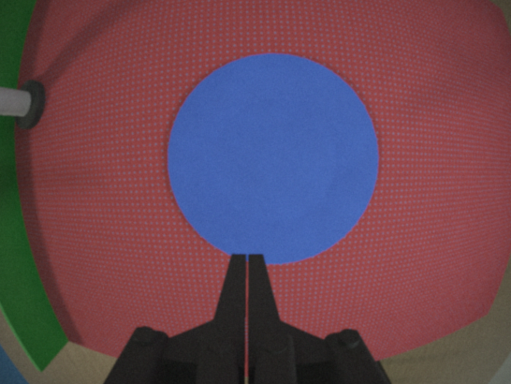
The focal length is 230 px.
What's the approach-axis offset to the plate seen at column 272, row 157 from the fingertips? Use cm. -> 20.2 cm
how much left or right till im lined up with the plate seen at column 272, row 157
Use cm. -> right 2.9 cm
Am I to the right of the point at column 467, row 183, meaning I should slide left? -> no
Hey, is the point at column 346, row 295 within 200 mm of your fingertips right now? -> no
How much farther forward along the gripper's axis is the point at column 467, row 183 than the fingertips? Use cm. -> 19.4 cm
